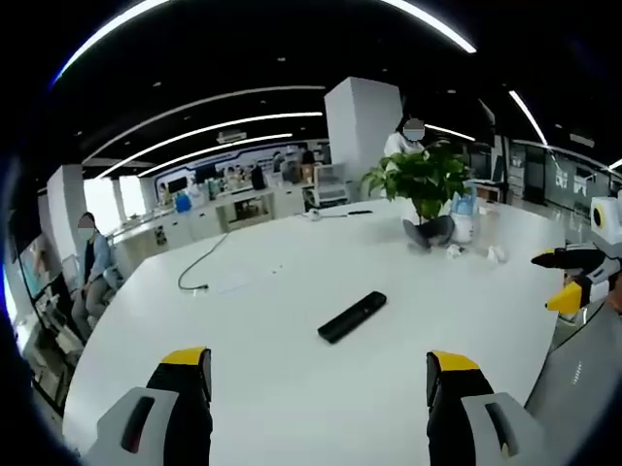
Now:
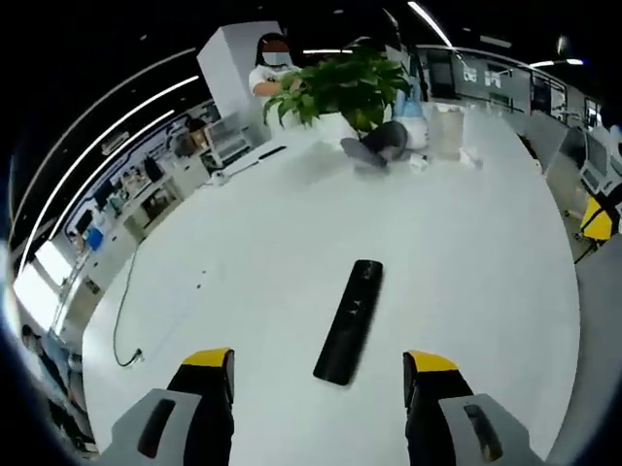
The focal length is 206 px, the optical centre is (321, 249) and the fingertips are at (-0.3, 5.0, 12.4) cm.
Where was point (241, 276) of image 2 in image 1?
[302, 278]
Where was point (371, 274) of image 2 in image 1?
[378, 299]
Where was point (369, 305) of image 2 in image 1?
[369, 313]
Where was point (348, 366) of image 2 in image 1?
[339, 335]
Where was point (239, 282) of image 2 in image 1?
[299, 280]
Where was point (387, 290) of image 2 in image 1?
[383, 312]
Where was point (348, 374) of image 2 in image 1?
[337, 337]
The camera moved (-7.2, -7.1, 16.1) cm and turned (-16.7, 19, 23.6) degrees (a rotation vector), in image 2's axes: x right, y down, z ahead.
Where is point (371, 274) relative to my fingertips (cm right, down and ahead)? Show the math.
Same point in image 1: (378, 299)
Lens distortion: small
Corrected for the turn = (378, 299) rotated by (16.7, -19, -23.6) degrees = (312, 227)
Disparity in x = 312 − 371 = -59 px
Pixels from centre = 312 − 321 = -9 px
Depth = (focal length × move right − pixels from centre × move ahead) ÷ disparity = (206 × (-7.2) − (-9) × 16.1) ÷ (-59) = (-1483.2 − (-144.9)) ÷ (-59) = -1338.3 ÷ (-59) = 22.7 cm
Right of the camera = (x − centre x) × depth ÷ focal length = (371 − 321) × 22.7 ÷ 206 = 5.5 cm
Down from the camera = (y − centre y) × depth ÷ focal length = (274 − 249) × 22.7 ÷ 206 = 2.8 cm
Offset = (right, down, depth) − fingertips = (5.5, 2.8, 22.7) − (-0.3, 5.0, 12.4) = (5.8, -2.2, 10.3) cm
Between the fingers? no
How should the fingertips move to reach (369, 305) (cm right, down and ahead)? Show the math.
Same point in image 1: (369, 313)
Lens distortion: small
Corrected for the turn = (369, 313) rotated by (16.7, -19, -23.6) degrees = (309, 242)
Disparity in y = 242 − 305 = -63 px
Pixels from centre = 242 − 249 = -7 px
Depth = (focal length × move down − pixels from centre × move ahead) ÷ disparity = (206 × (-7.1) − (-7) × 16.1) ÷ (-63) = (-1462.6 − (-112.7)) ÷ (-63) = -1349.9 ÷ (-63) = 21.4 cm
Right of the camera ≈ 5.2 cm
Down from the camera ≈ 6.0 cm
Offset = (right, down, depth) − fingertips = (5.2, 6.0, 21.4) − (-0.3, 5.0, 12.4) = (5.5, 1.0, 9.0) cm
Between the fingers? no
